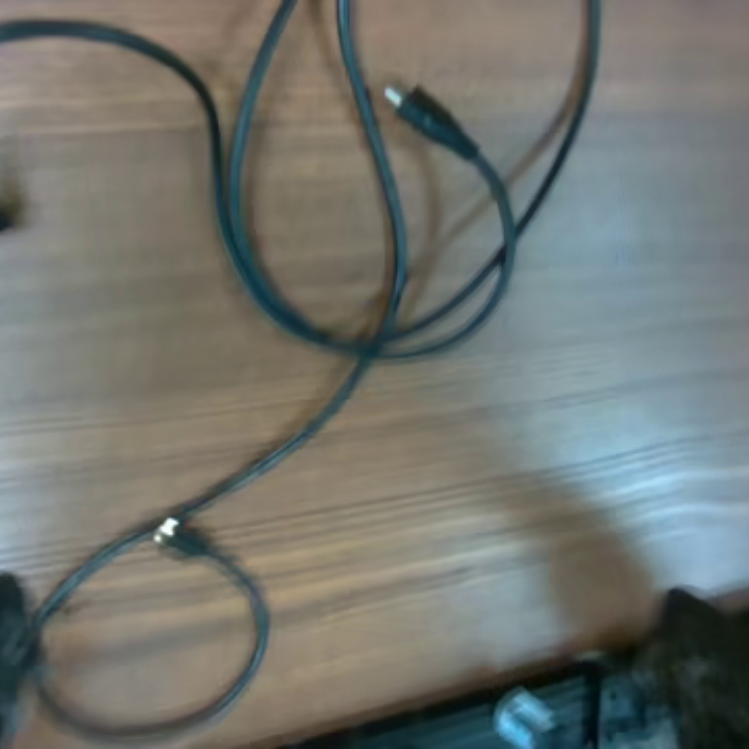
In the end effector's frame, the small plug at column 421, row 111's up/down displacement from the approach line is 44 mm up.
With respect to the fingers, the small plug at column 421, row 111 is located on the right.
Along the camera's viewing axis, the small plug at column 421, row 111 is 322 mm out.
